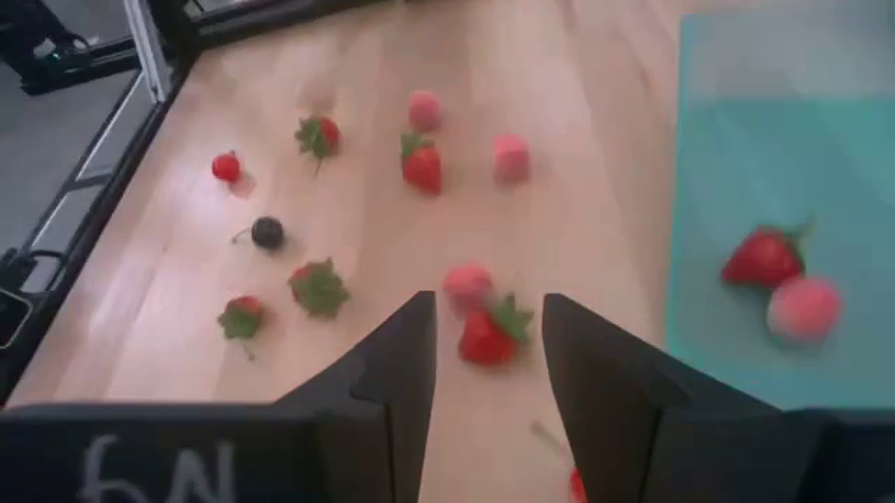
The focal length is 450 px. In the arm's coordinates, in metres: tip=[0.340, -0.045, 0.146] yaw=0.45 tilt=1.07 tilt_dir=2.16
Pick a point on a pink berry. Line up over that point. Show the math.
Pink berry: pixel (806, 301)
Going straight down, the gripper lands at: (542, 476)
Gap right in the picture: about 0.138 m
Gap up in the picture: about 0.064 m
Picture right, in the arm's axes = (cos(yaw), sin(yaw)) = (cos(0.45), sin(0.45)) = (0.900, 0.435)
Picture up, in the arm's axes = (-sin(yaw), cos(yaw)) = (-0.435, 0.900)
Move = gap right * picture right + gap up * picture up = 0.138 * (0.900, 0.435) + 0.064 * (-0.435, 0.900) = (0.096, 0.118) m
Target = tip + move = (0.340, -0.045) + (0.096, 0.118) = (0.436, 0.073) m
Distance to move = sqrt(0.096^2 + 0.118^2) = 0.152 m
Already lined up (within 0.02 m)? 0.152 >= 0.02, so no
